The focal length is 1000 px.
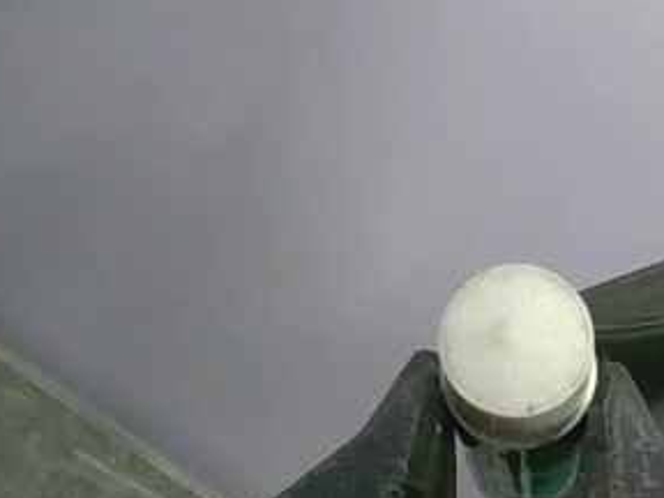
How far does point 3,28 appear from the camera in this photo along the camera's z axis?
32.86 inches

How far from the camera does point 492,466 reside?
12.4 centimetres

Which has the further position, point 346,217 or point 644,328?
point 346,217

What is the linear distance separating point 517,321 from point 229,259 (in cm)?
76.1

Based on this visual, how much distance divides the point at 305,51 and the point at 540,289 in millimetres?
701

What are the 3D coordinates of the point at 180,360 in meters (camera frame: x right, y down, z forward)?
(-0.122, 0.096, 0.905)

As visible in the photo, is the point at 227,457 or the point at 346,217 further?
the point at 227,457

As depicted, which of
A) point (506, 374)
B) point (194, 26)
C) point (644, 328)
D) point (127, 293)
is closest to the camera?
point (506, 374)

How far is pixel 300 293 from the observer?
86.2cm

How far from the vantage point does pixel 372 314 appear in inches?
33.71

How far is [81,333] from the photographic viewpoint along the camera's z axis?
0.913 metres

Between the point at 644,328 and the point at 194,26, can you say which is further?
the point at 194,26

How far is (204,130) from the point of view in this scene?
830 millimetres

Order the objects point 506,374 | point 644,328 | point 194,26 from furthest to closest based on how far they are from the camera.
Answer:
1. point 194,26
2. point 644,328
3. point 506,374

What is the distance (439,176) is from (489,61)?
10.1cm

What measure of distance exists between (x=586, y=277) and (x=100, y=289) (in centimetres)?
40.6

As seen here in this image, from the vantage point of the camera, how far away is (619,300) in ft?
0.668

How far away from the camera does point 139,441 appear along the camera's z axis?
0.880m

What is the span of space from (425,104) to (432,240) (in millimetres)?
113

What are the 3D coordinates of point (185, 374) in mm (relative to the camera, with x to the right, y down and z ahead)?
(-119, 109, 908)

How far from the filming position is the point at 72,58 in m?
0.832

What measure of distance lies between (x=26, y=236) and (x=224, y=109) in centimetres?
20.1

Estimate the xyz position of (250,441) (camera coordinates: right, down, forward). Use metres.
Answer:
(-0.067, 0.171, 0.920)
